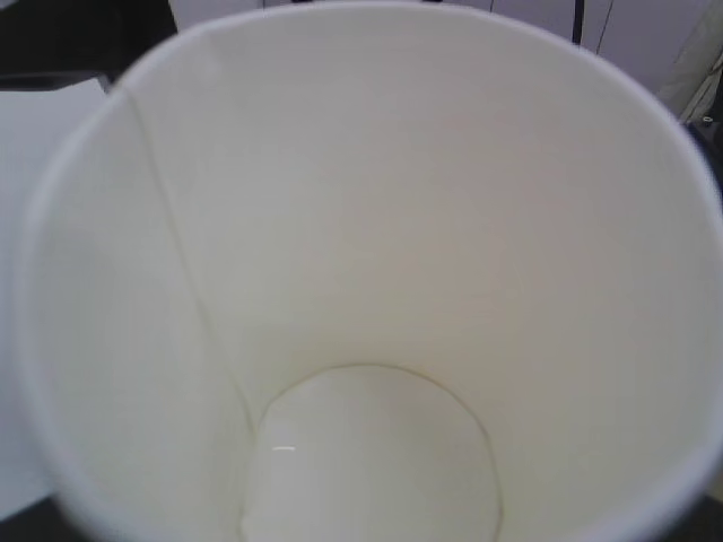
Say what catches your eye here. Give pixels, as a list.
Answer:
- paper cup [374, 283]

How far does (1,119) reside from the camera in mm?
417
